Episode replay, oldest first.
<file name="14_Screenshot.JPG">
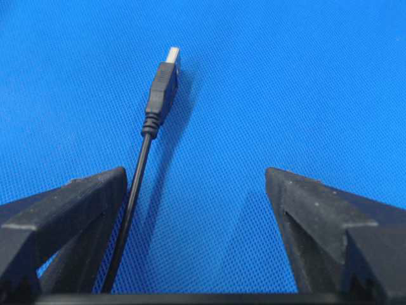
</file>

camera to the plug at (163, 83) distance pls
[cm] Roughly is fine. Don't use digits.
sixteen centimetres
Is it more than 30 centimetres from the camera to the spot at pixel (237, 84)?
no
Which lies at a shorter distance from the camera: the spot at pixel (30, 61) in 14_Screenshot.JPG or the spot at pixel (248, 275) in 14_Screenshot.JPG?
the spot at pixel (248, 275) in 14_Screenshot.JPG
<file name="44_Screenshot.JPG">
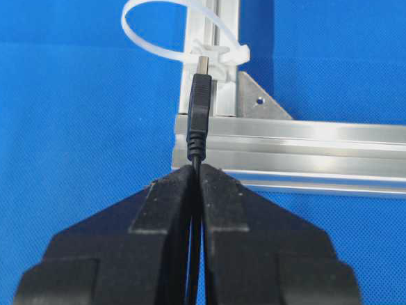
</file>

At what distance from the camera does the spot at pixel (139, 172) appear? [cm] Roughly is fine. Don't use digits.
twenty-five centimetres
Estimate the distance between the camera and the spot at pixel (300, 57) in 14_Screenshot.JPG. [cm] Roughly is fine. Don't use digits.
nineteen centimetres
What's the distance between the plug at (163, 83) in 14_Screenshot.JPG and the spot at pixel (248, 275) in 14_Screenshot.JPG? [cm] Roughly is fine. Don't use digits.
eight centimetres
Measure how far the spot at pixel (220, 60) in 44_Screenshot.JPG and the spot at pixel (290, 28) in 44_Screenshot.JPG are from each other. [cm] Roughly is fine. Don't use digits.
eight centimetres
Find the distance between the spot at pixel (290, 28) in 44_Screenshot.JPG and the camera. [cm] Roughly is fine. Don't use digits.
twenty-nine centimetres
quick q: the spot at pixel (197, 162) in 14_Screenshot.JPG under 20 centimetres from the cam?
yes
